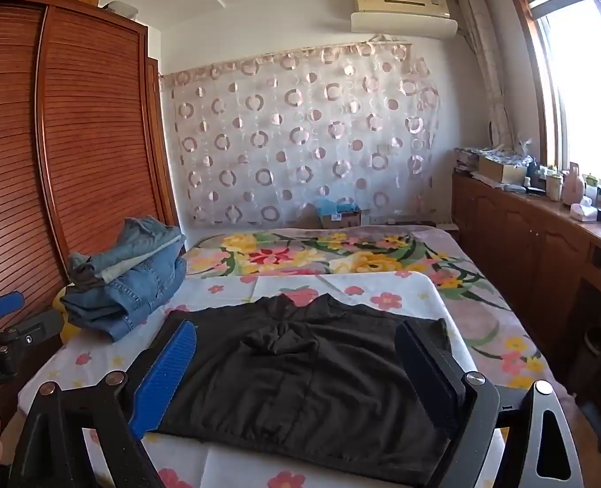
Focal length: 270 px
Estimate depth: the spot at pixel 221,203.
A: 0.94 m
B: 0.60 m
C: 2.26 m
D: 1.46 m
C: 2.26 m
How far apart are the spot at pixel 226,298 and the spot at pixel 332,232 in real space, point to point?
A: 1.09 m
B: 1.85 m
A: 1.09 m
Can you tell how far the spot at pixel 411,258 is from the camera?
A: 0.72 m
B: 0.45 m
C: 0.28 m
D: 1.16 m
D: 1.16 m
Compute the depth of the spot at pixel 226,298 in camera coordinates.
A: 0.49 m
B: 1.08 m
A: 0.49 m
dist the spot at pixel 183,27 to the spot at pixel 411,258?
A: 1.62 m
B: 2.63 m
B: 2.63 m
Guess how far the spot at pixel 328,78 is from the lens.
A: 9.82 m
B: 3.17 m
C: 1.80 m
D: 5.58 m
C: 1.80 m
